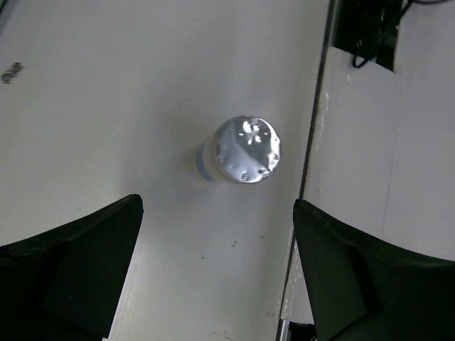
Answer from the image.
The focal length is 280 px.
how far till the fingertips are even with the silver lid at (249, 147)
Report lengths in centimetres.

8.0 centimetres.

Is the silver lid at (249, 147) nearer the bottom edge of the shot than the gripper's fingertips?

No.

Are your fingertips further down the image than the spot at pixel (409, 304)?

No.

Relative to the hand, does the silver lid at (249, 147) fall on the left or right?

Right.

